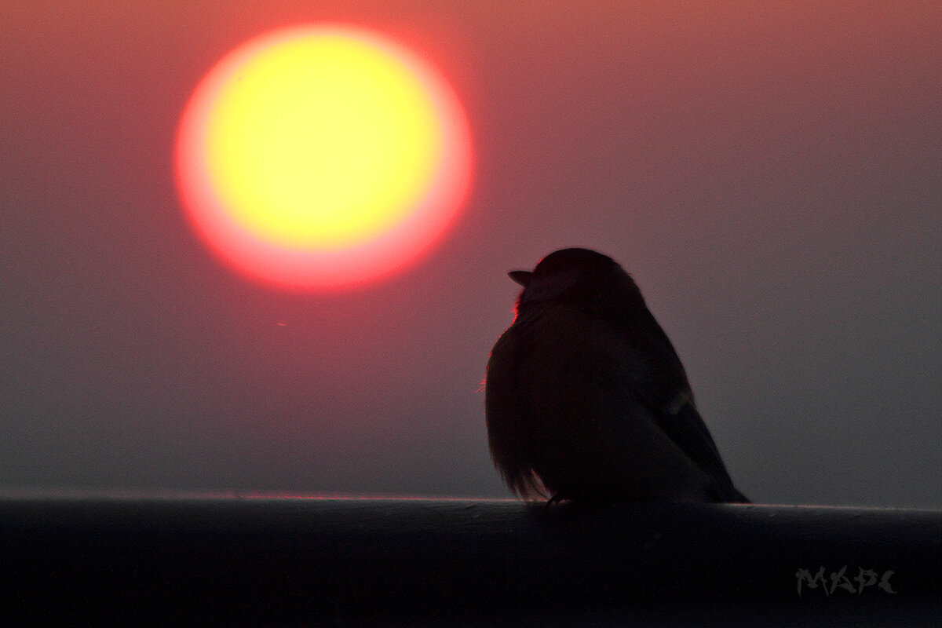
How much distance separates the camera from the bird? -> around 0.313 meters
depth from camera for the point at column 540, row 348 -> around 0.315 meters
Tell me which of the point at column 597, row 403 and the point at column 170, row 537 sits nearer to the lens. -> the point at column 170, row 537
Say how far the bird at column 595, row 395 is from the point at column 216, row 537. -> around 0.143 meters
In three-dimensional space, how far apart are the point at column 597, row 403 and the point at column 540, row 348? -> around 0.022 meters
